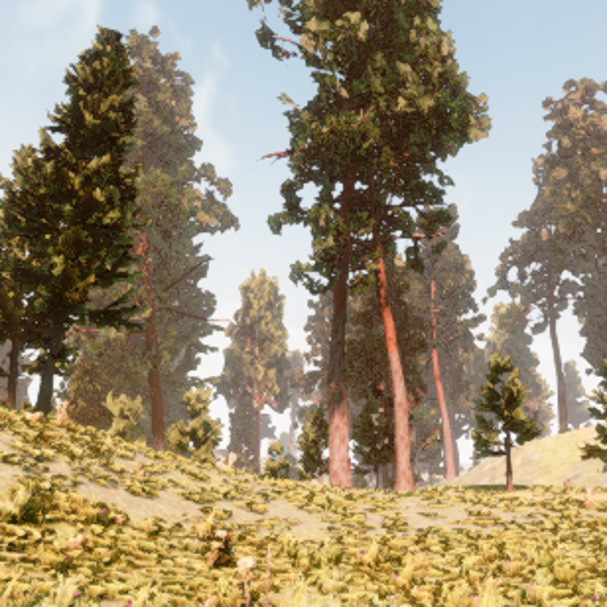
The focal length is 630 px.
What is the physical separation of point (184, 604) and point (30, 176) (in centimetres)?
2061

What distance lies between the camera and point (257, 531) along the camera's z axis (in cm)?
1383

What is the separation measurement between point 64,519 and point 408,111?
29912 mm

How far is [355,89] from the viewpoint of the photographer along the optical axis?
3843 centimetres

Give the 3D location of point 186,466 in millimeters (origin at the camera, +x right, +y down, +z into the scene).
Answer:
(-3390, 4878, 18732)

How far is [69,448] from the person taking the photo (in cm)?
1508

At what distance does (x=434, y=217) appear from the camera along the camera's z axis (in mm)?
36586

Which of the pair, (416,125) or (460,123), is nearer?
(460,123)

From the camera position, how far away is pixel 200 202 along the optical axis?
74787mm

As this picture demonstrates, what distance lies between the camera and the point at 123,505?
13.5 metres

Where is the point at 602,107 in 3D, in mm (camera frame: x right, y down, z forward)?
(35988, -23220, 75088)

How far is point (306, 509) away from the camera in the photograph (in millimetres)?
16244

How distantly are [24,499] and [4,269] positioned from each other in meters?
14.6

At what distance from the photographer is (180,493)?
1530 centimetres

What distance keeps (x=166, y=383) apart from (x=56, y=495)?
6557 centimetres

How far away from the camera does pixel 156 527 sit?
41.3 ft

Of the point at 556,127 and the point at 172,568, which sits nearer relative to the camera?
the point at 172,568

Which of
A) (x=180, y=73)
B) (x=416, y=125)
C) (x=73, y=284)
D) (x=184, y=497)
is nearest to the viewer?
(x=184, y=497)

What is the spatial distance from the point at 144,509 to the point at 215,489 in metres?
2.82

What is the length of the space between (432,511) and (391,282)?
133 feet

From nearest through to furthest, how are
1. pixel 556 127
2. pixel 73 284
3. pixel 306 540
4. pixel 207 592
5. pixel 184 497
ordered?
pixel 207 592
pixel 306 540
pixel 184 497
pixel 73 284
pixel 556 127

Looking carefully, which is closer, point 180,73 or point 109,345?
point 109,345

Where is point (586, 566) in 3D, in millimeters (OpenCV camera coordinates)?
(5602, 5211, 11386)
